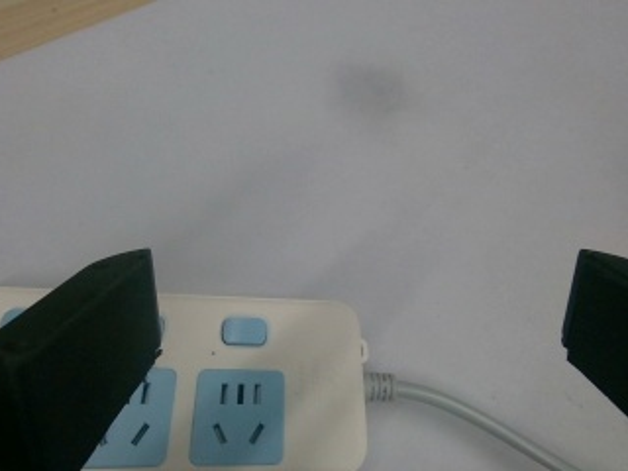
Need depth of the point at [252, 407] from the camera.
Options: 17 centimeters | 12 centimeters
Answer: 17 centimeters
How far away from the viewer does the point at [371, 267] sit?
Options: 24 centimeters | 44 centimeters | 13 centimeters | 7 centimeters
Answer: 24 centimeters
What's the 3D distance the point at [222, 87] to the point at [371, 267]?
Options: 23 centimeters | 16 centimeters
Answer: 16 centimeters
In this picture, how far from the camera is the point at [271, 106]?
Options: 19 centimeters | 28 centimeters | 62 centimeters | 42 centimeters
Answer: 28 centimeters
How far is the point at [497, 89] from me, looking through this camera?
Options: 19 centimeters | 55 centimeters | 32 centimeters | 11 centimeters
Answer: 32 centimeters
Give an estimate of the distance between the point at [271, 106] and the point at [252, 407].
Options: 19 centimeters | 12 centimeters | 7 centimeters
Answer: 19 centimeters
